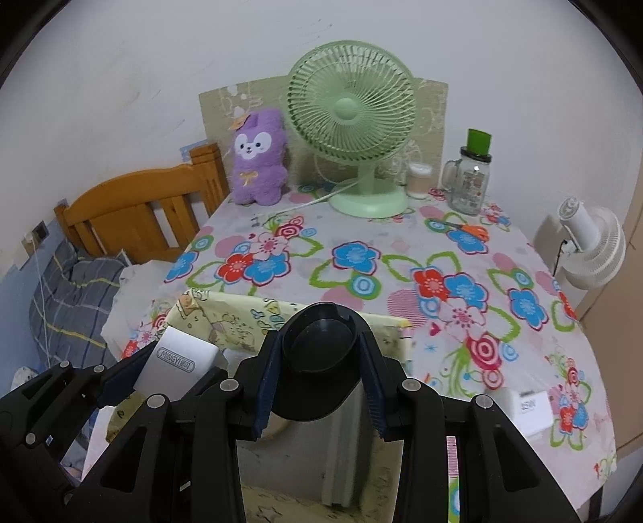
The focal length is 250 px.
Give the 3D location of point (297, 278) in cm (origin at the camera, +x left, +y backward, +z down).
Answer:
(3.1, -35.1, 0.4)

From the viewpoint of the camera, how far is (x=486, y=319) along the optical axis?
27.0 cm

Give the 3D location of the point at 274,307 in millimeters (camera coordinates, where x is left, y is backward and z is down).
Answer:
(35, -191, 25)

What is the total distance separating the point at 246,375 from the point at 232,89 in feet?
2.034

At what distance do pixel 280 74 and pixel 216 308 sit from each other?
1.714 ft

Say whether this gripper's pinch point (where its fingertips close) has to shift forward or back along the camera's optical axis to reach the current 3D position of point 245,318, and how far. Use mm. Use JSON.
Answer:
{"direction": "forward", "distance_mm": 78}

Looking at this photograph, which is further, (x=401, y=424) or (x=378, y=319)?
(x=378, y=319)

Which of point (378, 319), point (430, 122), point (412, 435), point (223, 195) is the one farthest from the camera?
point (223, 195)

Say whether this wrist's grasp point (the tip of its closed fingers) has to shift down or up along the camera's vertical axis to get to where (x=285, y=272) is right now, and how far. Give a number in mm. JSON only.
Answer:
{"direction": "up", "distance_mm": 41}

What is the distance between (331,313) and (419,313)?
195 mm

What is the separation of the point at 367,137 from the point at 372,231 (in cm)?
16.5

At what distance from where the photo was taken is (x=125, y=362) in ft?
0.318

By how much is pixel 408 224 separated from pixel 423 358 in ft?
0.900

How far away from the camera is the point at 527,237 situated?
2.027 ft

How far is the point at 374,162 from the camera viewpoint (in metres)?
0.384

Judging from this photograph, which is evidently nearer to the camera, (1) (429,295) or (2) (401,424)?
(2) (401,424)

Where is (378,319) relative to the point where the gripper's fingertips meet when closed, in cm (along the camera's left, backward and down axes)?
(-4.3, -4.8, -0.4)

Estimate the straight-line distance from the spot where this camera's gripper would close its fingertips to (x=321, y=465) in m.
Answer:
0.133

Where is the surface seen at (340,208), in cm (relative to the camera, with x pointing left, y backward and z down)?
(-4.3, -48.2, -13.5)

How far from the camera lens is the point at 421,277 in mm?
336

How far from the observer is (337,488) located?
12.2 centimetres

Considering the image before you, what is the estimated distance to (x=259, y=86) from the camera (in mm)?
435

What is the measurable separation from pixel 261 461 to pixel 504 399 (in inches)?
9.03

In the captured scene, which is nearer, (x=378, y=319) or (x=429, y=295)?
(x=378, y=319)

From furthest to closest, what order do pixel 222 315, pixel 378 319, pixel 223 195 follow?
pixel 223 195
pixel 222 315
pixel 378 319

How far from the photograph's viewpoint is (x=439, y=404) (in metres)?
0.064

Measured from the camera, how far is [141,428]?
0.050m
